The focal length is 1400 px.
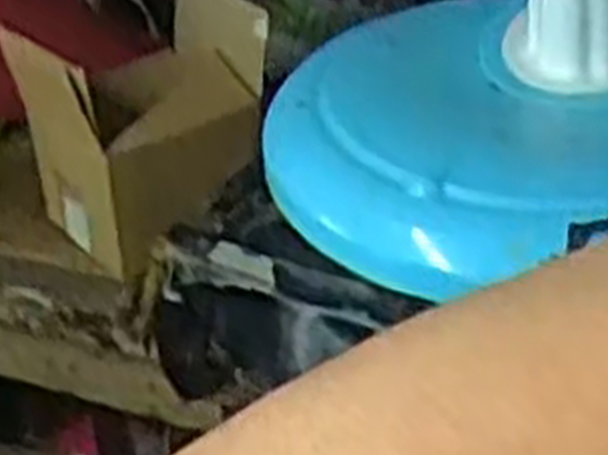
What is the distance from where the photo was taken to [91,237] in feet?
3.420

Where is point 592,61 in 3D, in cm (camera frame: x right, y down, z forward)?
(17.1, -9.9, 82.4)

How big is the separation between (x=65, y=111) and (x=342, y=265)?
15.01 inches

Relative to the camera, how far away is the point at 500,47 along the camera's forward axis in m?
0.777

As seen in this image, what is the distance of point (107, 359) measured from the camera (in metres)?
1.051

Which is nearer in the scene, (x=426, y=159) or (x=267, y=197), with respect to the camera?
(x=426, y=159)

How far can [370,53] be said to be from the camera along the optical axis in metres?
0.819

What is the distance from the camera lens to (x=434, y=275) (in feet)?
2.161

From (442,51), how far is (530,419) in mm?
523

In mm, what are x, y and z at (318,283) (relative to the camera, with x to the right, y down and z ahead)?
(7, 28, 698)

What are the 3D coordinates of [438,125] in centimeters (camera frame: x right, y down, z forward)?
(6.9, -5.3, 71.8)

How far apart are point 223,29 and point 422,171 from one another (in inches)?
16.29

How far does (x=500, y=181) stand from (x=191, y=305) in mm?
175

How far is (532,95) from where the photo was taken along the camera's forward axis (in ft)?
2.447

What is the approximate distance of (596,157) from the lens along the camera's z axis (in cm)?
68.2

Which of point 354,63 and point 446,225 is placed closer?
point 446,225

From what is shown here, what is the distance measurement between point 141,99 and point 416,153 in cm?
42.7

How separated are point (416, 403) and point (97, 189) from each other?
2.407ft

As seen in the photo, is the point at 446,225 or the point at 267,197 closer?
the point at 446,225

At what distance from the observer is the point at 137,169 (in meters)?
0.984

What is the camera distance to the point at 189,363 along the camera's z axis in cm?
74.0
